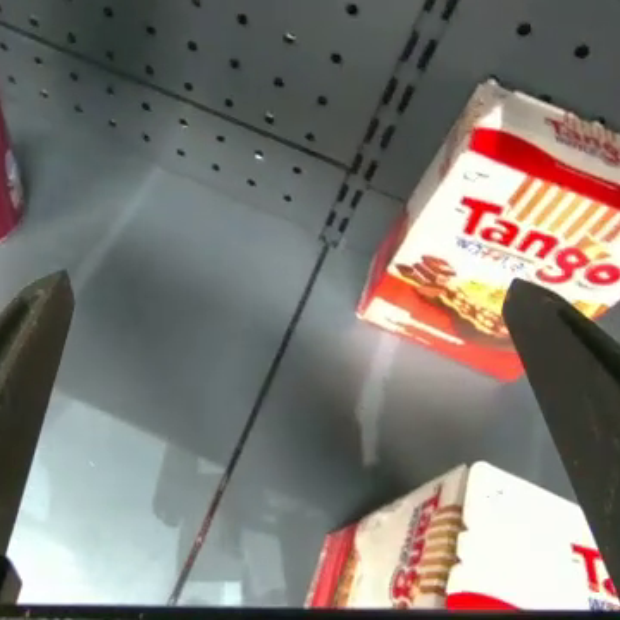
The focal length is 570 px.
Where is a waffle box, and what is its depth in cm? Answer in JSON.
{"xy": [555, 205], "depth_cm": 25.8}
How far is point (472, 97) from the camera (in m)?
0.284
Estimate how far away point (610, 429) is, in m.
0.087
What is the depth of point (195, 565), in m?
0.266
